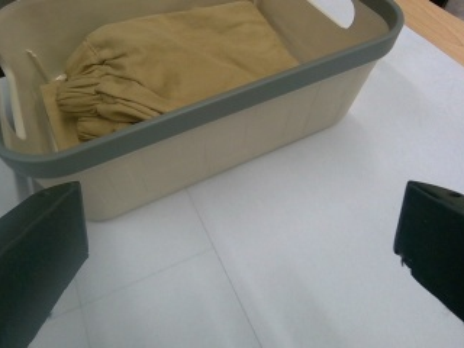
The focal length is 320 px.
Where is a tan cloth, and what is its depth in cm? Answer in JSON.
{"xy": [152, 63], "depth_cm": 25.0}
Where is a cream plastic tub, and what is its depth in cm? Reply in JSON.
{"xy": [142, 163], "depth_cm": 18.6}
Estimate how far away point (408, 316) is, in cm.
18.9
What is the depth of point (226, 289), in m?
0.201
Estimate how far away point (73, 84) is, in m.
0.242
